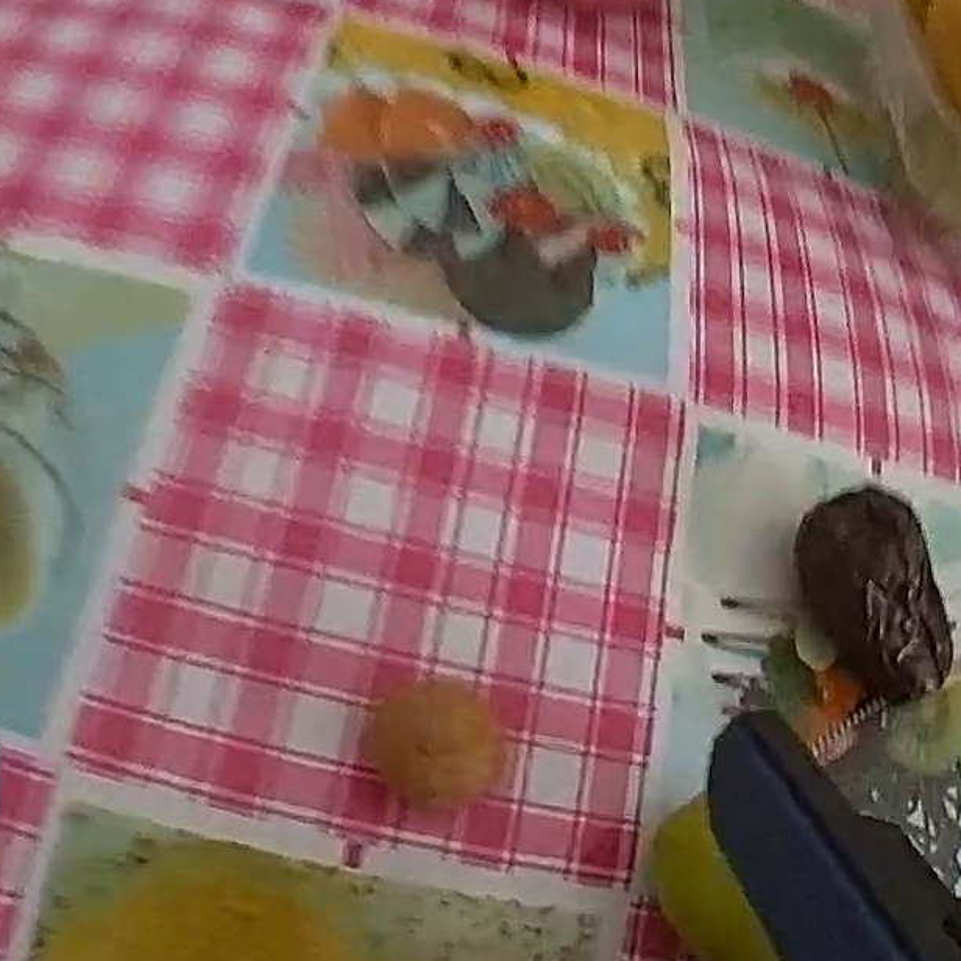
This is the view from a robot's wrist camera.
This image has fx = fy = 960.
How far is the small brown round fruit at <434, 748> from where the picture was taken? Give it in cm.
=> 17 centimeters
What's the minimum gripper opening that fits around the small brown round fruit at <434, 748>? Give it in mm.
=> 24 millimeters
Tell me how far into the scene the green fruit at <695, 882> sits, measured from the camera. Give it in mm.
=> 161 millimeters
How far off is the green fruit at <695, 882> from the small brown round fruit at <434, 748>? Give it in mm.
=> 58 millimeters
